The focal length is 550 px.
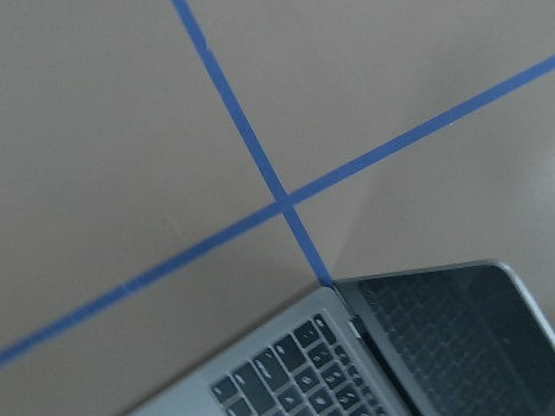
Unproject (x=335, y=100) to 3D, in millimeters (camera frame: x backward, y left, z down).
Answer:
(-438, -46, -85)

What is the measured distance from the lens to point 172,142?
436 mm

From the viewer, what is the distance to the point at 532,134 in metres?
0.440

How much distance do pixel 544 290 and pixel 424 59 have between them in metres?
0.212

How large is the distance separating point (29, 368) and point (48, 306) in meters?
0.049

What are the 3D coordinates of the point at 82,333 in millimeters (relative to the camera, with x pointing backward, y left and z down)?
(-433, 148, 96)

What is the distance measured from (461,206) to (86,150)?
298 mm

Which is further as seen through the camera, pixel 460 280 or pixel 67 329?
pixel 67 329

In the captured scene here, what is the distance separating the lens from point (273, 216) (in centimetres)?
43.6

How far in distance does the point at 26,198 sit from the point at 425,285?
0.307m

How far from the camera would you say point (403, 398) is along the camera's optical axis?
1.408 ft

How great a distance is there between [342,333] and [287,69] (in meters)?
0.212

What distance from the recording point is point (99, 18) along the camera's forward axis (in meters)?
0.436

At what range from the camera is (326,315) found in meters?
0.429

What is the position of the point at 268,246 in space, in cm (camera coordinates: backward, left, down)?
(-43.6, 0.7, 3.0)

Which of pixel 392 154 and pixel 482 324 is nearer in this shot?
pixel 482 324

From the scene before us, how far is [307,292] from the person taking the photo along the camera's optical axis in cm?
43.7

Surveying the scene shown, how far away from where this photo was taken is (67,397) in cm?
43.3

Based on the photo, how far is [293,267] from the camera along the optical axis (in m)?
0.436

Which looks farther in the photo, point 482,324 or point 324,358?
point 324,358

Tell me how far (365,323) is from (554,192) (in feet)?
0.622
